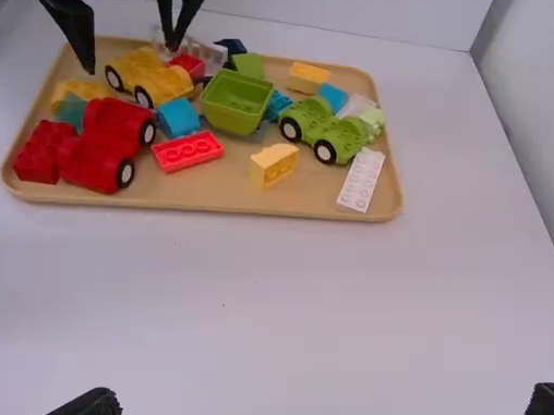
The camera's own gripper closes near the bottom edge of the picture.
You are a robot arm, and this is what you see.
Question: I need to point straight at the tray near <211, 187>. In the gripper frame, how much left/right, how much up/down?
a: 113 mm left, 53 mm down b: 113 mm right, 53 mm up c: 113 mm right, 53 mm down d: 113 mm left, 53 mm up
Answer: a

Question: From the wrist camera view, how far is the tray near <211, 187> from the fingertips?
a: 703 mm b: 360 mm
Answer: b

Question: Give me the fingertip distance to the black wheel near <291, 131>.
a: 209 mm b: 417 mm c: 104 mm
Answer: b

